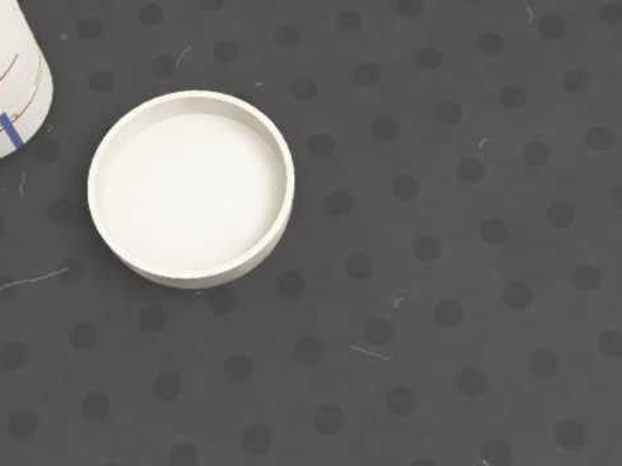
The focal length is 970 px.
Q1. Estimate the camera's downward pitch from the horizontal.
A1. 68 deg.

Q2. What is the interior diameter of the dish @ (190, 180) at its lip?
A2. 86 millimeters.

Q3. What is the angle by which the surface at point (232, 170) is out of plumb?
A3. 90 deg.

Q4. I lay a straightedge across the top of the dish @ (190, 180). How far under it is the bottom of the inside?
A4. 15 millimeters.

